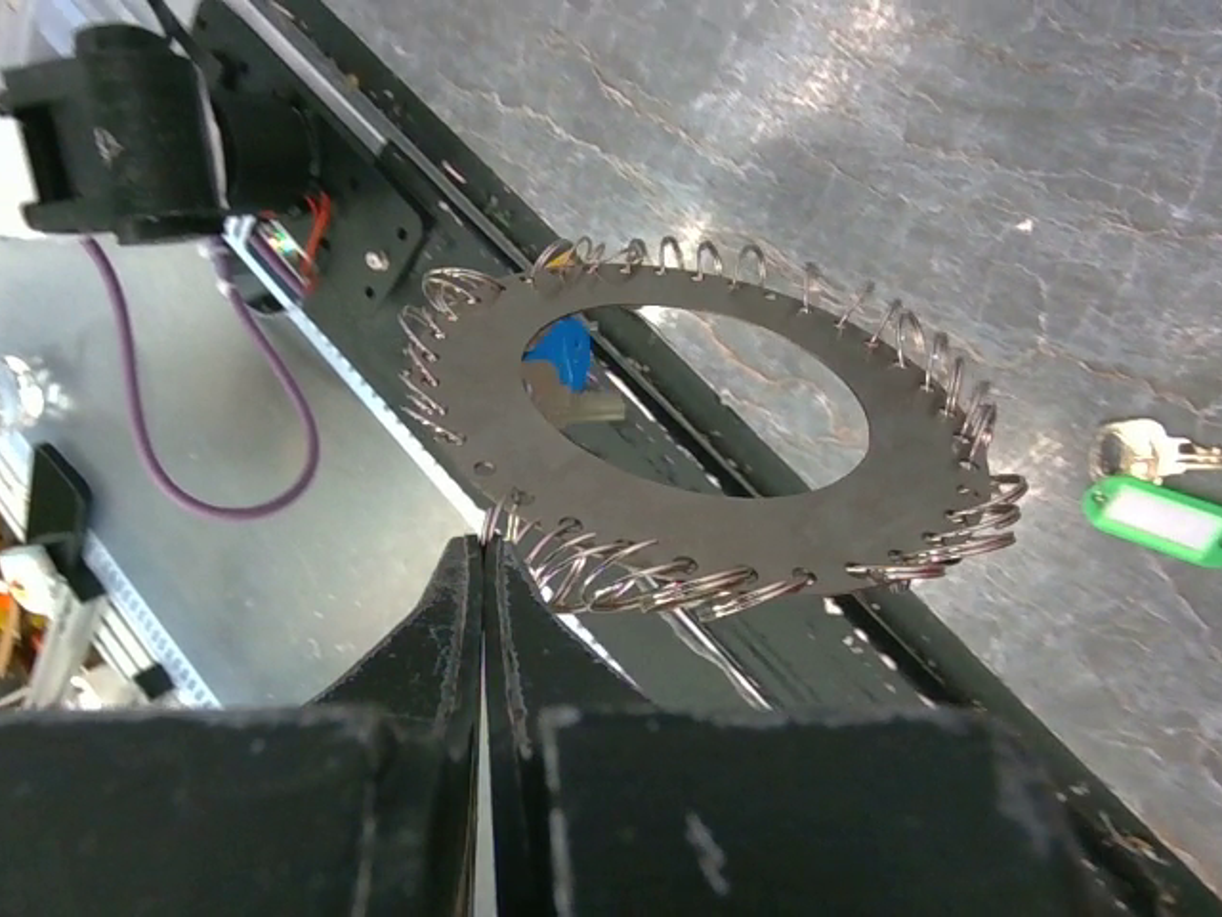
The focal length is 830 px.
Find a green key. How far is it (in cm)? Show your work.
Position in the image: (1137, 511)
Edges: (1160, 553), (1181, 493)
Apparent size = √((1181 - 1160)² + (553 - 493)²) = 64 px
Actual size ≈ 2.2 cm
Depth = focal length × actual size / apparent size = 830 × 2.2 / 64 = 28.5 cm
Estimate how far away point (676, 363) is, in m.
0.37
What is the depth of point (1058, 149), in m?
0.27
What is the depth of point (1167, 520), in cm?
27.8
